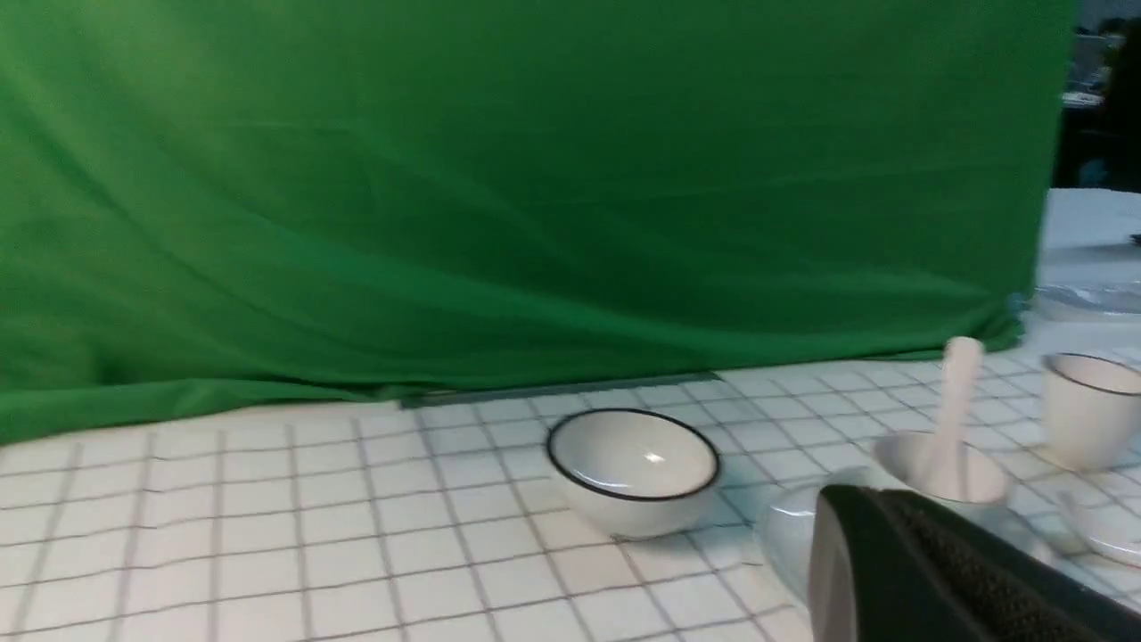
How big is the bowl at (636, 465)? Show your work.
Physical size ≈ 10.3 cm
Edge pixels: (554, 473), (719, 473)
Size in pixels = 719 − 554 = 165 px
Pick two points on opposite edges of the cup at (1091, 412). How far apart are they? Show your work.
Physical size ≈ 9.2 cm
Edge pixels: (1091, 356), (1091, 471)
Size in pixels = 471 − 356 = 115 px
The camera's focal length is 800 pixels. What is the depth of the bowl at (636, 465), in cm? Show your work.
Depth = focal length × physical size ÷ size in pixels = 800 × 10.3 ÷ 165 = 49.9 cm
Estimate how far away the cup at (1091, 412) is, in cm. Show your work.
Depth = focal length × physical size ÷ size in pixels = 800 × 9.2 ÷ 115 = 64.0 cm
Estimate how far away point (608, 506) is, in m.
0.468
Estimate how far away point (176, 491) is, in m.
0.524
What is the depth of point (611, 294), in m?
0.711
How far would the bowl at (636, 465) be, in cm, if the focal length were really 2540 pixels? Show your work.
Depth = focal length × physical size ÷ size in pixels = 2540 × 10.3 ÷ 165 = 158.6 cm
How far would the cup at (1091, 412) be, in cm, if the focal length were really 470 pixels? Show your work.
Depth = focal length × physical size ÷ size in pixels = 470 × 9.2 ÷ 115 = 37.6 cm
